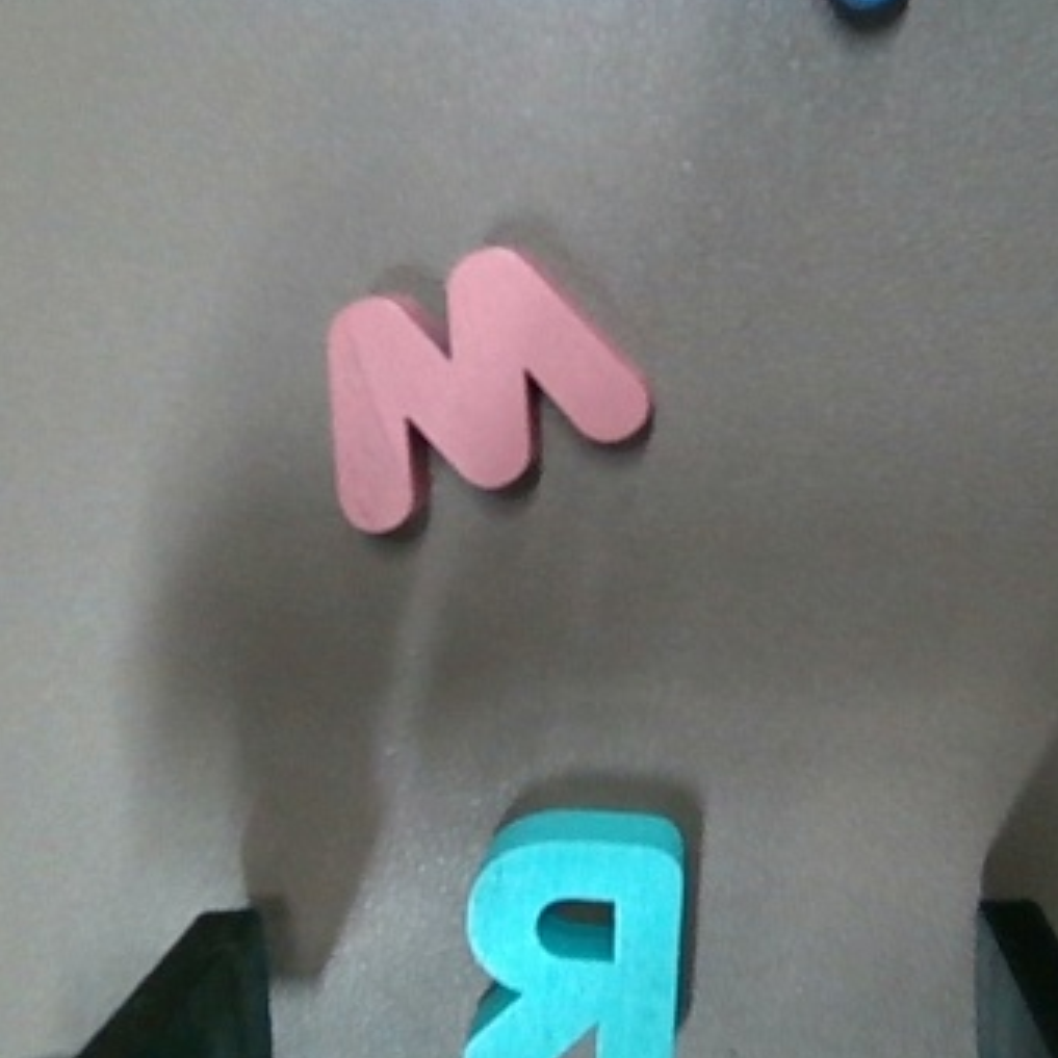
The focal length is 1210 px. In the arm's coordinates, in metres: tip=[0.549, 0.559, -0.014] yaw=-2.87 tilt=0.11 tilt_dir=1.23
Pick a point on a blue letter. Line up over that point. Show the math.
Blue letter: pixel (575, 978)
Spot straight below the gripper: (623, 921)
Offset right in the picture ≈ -0.003 m
Offset up in the picture ≈ 0.006 m, after correcting for the viewing angle (in raw pixels, the point is below the landing spot)
Picture right, in the arm's axes = (cos(yaw), sin(yaw)) = (cos(-2.87), sin(-2.87)) = (-0.963, -0.268)
Picture up, in the arm's axes = (-sin(yaw), cos(yaw)) = (0.268, -0.963)
Move = offset right × picture right + offset up × picture up = -0.003 × (-0.963, -0.268) + 0.006 × (0.268, -0.963) = (0.004, -0.005) m
Goal = tip + move = (0.549, 0.559) + (0.004, -0.005) = (0.553, 0.554) m
Length of the move = √(0.004² + (-0.005)²) = 0.006 m
Lined up before the move (within 0.02 m)? 0.006 < 0.02, so yes
